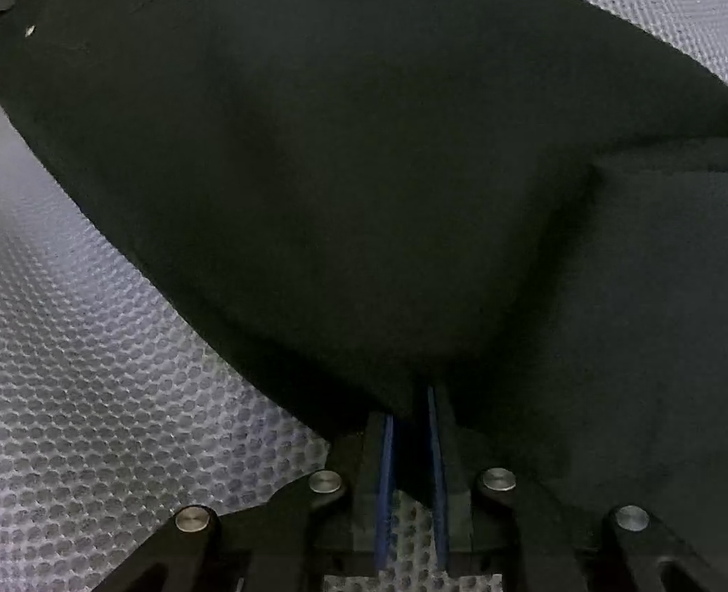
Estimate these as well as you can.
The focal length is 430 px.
the pants at (379, 160) to the mattress at (63, 370) straight line: 15.5cm
viewer distance to pixel (230, 261): 13.9cm
the mattress at (63, 370) distance from viewpoint: 15.2cm
proximity winner pixel (627, 174) vs pixel (141, 353): pixel (627, 174)
pixel (413, 510) depth value: 11.8cm
